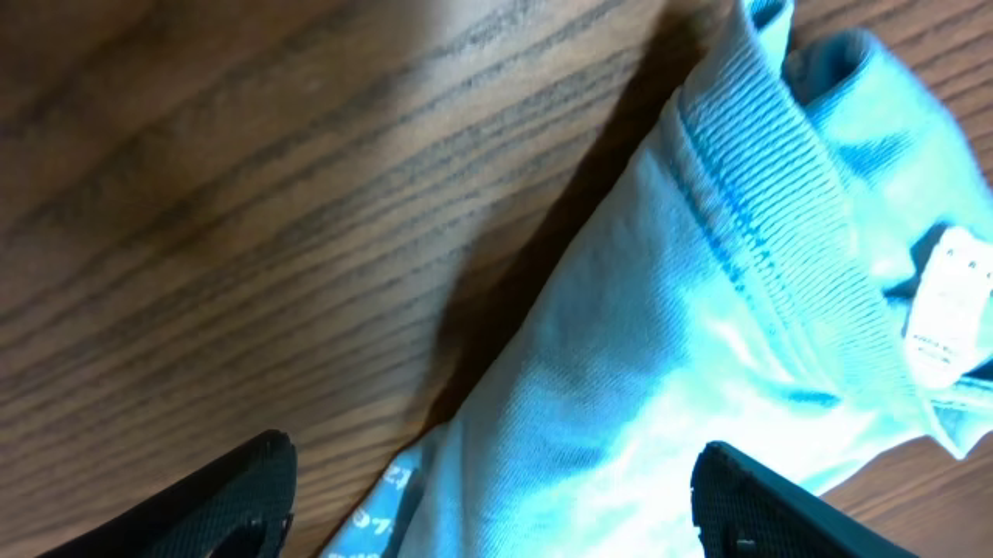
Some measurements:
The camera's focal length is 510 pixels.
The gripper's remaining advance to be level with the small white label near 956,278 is 3.3 cm.
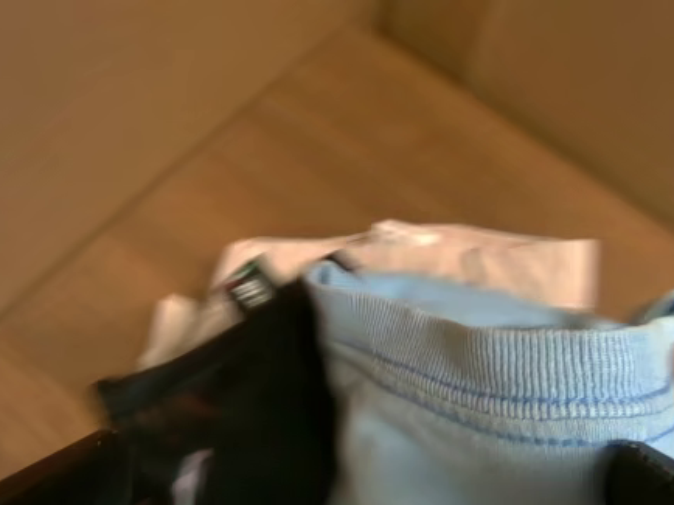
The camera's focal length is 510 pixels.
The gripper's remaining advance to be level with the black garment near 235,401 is 9.6 cm.
